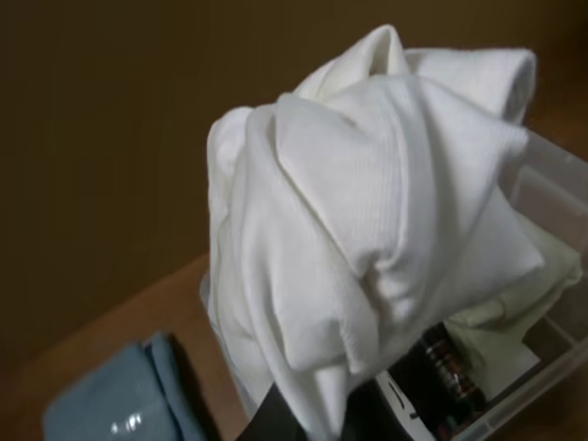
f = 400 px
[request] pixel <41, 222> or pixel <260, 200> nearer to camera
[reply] pixel <260, 200>
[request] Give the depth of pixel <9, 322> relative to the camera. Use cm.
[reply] 59
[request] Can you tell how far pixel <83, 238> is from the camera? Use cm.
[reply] 55
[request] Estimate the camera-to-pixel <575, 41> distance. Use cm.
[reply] 64
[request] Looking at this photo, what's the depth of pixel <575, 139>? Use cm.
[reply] 52
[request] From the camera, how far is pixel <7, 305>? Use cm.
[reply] 57
